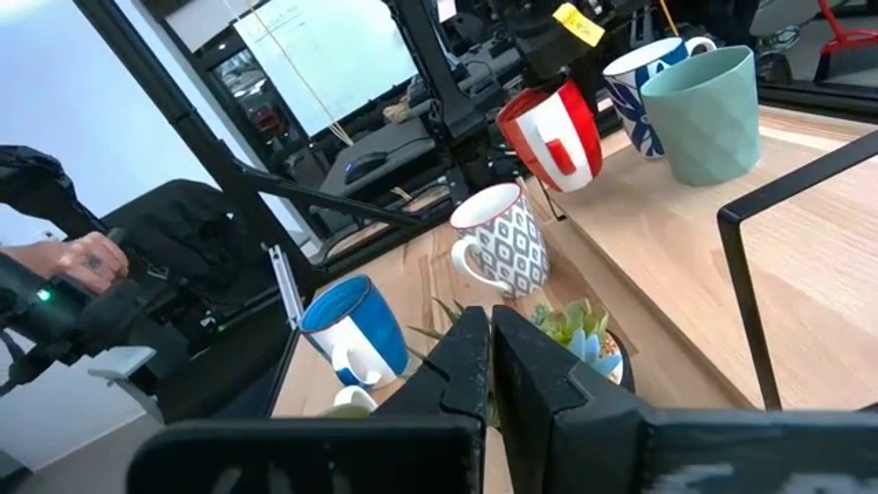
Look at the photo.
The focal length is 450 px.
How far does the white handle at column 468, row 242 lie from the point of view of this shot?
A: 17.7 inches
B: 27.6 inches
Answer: A
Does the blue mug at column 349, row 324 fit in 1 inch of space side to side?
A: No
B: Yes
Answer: A
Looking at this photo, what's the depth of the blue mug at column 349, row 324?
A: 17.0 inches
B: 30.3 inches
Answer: A
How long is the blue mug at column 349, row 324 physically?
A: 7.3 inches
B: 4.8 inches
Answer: B
